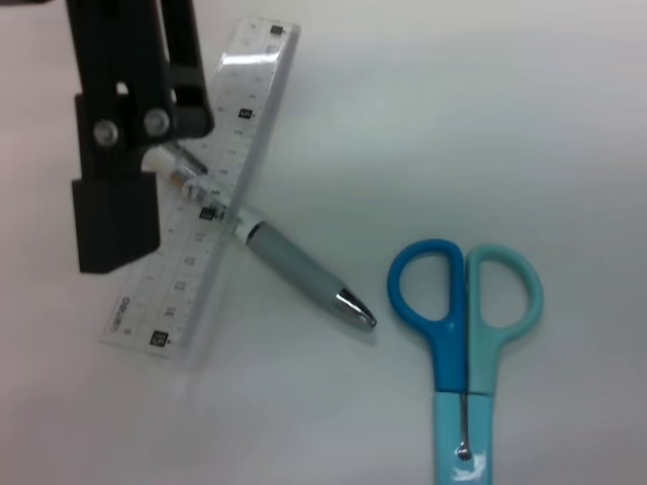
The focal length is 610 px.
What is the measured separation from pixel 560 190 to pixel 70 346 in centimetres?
19.2

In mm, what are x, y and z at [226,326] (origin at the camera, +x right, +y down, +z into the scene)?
(-32, 30, 223)

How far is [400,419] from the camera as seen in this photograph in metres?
0.207

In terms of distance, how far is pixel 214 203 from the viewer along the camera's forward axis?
23.0cm

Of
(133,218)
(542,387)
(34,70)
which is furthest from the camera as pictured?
(34,70)

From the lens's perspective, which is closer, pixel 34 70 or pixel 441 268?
pixel 441 268

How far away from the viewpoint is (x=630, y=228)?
230mm

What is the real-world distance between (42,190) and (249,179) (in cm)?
8.4

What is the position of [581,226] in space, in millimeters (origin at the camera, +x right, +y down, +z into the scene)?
(99, -7, 232)

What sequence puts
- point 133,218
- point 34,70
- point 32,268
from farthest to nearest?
point 34,70
point 32,268
point 133,218

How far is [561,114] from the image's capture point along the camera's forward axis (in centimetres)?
25.2

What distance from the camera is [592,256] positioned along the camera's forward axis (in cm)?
22.7

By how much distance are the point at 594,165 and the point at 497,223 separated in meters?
0.047

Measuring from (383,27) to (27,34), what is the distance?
0.534 ft

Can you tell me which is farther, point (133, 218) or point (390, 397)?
point (390, 397)

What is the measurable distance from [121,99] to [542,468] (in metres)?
0.167

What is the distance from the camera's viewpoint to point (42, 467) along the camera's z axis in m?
0.207

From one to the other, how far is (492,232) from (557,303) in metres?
0.034

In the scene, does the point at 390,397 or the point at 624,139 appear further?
the point at 624,139

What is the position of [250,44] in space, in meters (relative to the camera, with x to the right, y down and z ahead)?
(-0.029, -0.088, 0.271)

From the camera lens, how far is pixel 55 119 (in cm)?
26.5

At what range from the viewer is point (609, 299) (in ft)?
0.722

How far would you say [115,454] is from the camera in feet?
0.682
